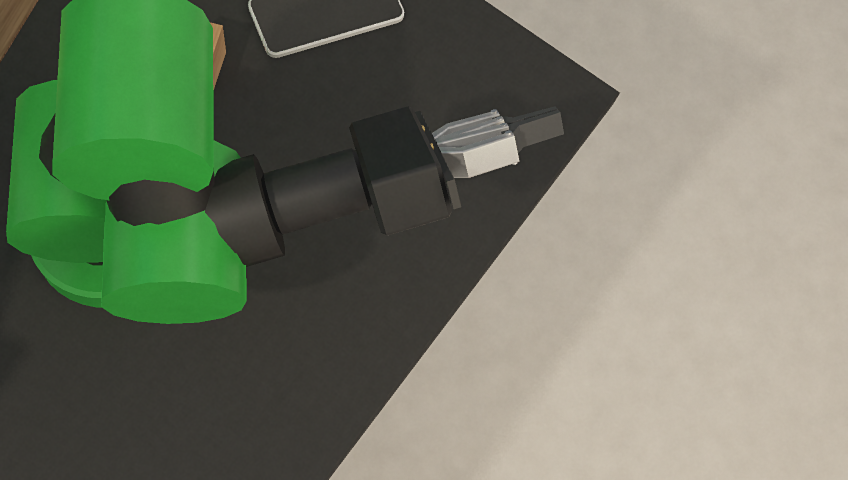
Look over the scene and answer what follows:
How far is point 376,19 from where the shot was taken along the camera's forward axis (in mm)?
976

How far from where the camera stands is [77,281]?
0.820m

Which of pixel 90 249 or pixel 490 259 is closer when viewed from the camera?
pixel 90 249

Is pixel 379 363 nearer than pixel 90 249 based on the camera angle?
No

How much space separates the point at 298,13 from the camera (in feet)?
3.175

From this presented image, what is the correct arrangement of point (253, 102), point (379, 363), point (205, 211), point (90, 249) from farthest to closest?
point (253, 102) > point (379, 363) > point (90, 249) > point (205, 211)

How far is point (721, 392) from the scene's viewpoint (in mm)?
1867

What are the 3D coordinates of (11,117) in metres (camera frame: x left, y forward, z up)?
(0.375, 0.902, 0.111)

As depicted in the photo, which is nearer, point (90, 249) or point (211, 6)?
point (90, 249)

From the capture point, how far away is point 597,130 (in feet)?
6.687

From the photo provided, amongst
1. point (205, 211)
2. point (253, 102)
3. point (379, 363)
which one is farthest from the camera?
point (253, 102)

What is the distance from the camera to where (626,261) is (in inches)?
76.39

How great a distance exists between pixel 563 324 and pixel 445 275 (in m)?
1.019

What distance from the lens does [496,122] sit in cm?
71.8

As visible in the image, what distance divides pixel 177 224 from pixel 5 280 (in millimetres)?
273

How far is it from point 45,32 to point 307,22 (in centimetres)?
24.6

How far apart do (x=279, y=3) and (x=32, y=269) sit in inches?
13.49

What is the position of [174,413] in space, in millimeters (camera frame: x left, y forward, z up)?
(208, 825, -144)

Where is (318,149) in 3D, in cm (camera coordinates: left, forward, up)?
(9.9, 92.7, 8.5)

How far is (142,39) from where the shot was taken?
2.000 ft

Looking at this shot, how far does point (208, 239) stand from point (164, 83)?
114 mm

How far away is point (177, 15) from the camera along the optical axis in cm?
62.9

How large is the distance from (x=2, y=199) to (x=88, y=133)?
13.19 inches
